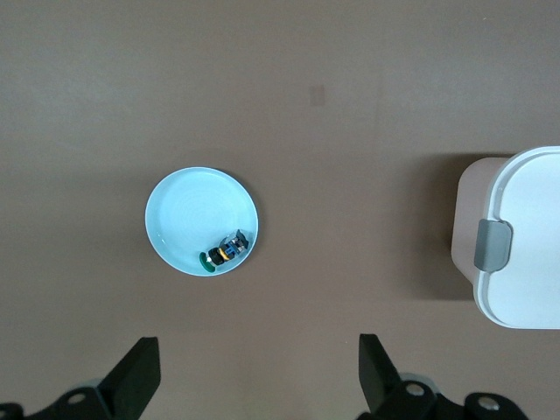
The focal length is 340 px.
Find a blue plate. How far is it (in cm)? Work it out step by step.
Position in the image: (199, 205)
Endpoints: (145, 221), (257, 221)
Span in pixels = 257 - 145 = 112 px
Actual span ~ 18.5 cm
Depth = focal length * actual span / span in pixels = 340 * 18.5 / 112 = 56.2 cm
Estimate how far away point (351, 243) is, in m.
0.573
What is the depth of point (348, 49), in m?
0.503
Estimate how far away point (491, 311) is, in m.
0.418
